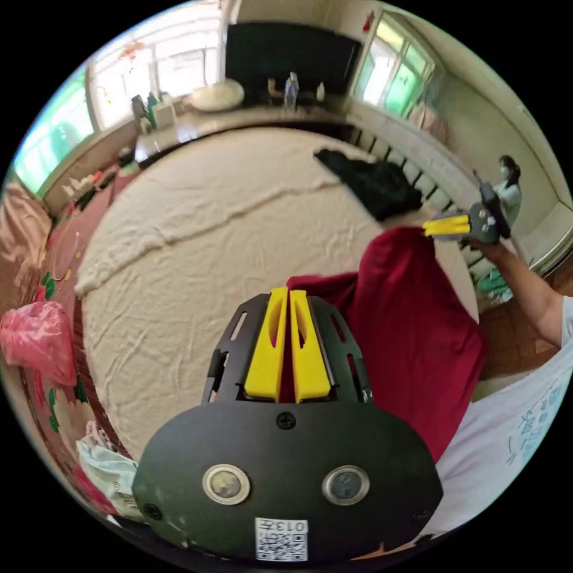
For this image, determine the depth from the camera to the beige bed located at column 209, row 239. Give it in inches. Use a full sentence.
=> Measured from the camera, the beige bed located at column 209, row 239 is 12.0 in away.
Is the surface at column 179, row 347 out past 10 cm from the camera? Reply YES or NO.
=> YES
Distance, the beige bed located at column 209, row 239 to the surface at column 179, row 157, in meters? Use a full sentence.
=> A straight line from the beige bed located at column 209, row 239 to the surface at column 179, row 157 would be 0.452 m long.
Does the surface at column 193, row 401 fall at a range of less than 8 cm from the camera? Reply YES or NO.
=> NO
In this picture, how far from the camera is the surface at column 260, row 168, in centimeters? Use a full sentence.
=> The surface at column 260, row 168 sits 40.8 cm from the camera.
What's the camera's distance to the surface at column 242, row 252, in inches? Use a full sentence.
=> Looking through the camera, the surface at column 242, row 252 is about 12.0 in away.
